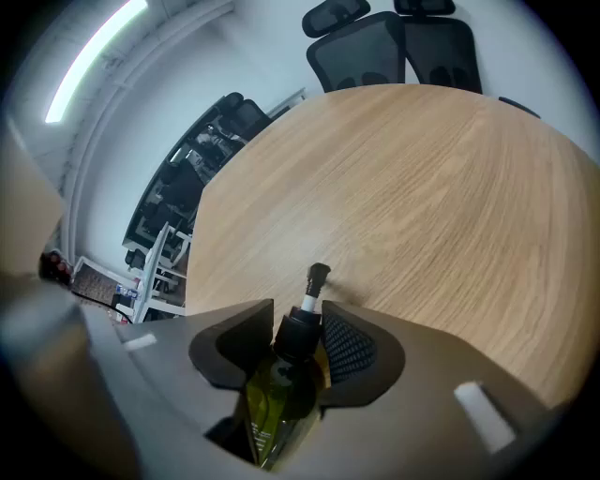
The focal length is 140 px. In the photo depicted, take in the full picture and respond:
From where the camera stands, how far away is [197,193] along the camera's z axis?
1004 millimetres

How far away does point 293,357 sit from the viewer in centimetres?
7.5

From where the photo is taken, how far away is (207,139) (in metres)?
1.646

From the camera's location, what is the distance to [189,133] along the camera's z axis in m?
1.435
